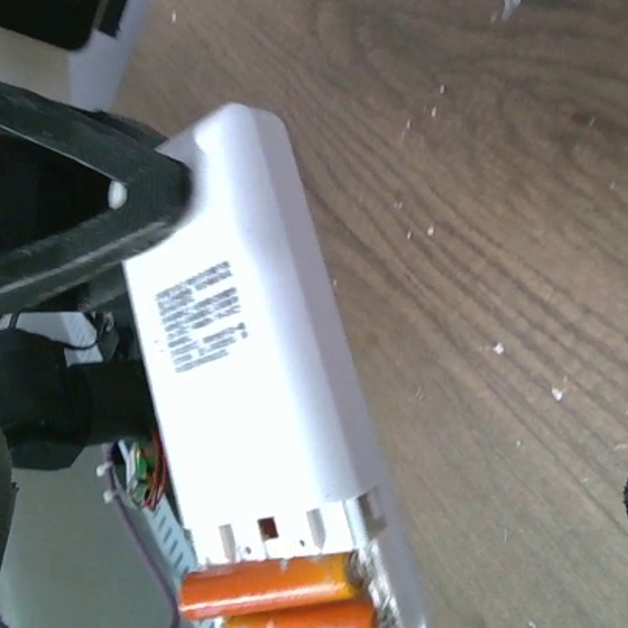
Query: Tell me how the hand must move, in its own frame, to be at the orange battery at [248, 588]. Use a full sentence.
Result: In the end effector's own frame, reaching the orange battery at [248, 588] takes a move of 20 millimeters to the left, 52 millimeters down and 18 millimeters forward.
